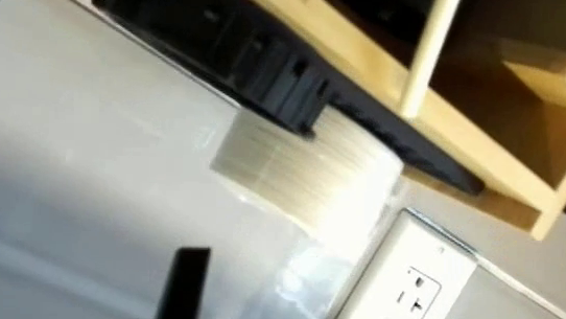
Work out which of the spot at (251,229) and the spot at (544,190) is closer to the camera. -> spot at (544,190)
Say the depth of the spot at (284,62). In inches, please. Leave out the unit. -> 7.6
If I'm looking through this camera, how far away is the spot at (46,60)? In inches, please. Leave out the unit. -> 11.5
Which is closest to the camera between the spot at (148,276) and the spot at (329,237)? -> spot at (329,237)
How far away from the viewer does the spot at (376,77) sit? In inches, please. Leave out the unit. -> 8.0
